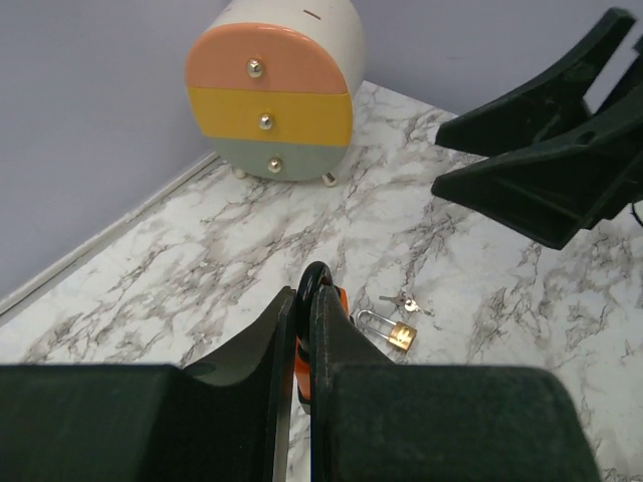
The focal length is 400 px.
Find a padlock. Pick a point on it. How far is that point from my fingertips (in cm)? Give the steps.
Where the fingertips would meet: pixel (306, 295), depth ≈ 14.9 cm
Padlock: pixel (403, 333), depth ≈ 46.8 cm
Forward = object depth − fingertip depth = 46.8 − 14.9 = 31.9 cm
Right of the fingertips ≈ 10.0 cm
Down from the fingertips ≈ 8.6 cm
Distance = √(forward² + right² + down²) = √(31.9² + 10.0² + 8.6²) = 34.5 cm
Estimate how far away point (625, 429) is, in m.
0.40
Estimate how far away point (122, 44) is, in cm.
50.6
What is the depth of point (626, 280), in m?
0.50
